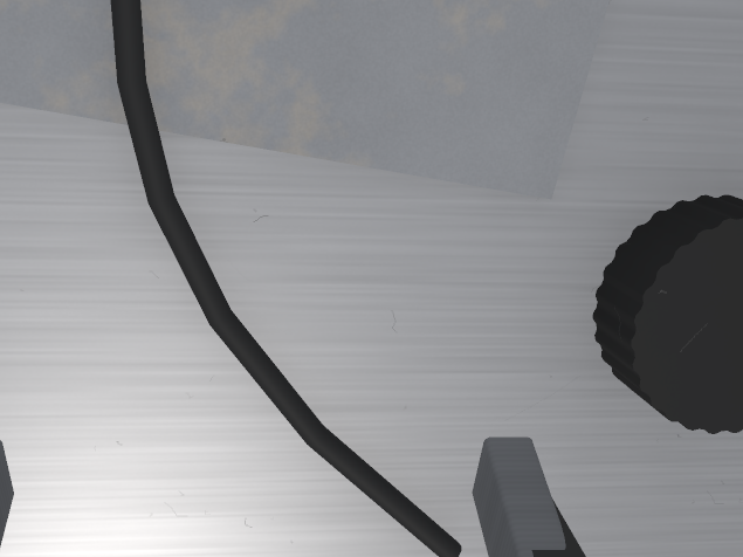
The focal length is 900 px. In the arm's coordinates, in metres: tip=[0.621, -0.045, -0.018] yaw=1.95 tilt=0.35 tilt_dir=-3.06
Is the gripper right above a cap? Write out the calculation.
Cap: at (681, 314)
Spot straight below the gripper: (209, 310)
Offset right in the image ≈ 0.112 m
Offset up in the image ≈ -0.002 m
Image right, in the arm's axes = (cos(yaw), sin(yaw)) = (cos(1.95), sin(1.95)) = (-0.370, 0.929)
Image up, in the arm's axes = (-sin(yaw), cos(yaw)) = (-0.929, -0.370)
Move = offset right × image right + offset up × image up = 0.112 × (-0.370, 0.929) + (-0.002) × (-0.929, -0.370) = (-0.040, 0.105) m
Goal = tip + move = (0.621, -0.045) + (-0.040, 0.105) = (0.581, 0.060) m
Length of the move = √((-0.040)² + 0.105²) = 0.112 m
Lined up (within 0.02 m)? 0.112 ≥ 0.02, so no
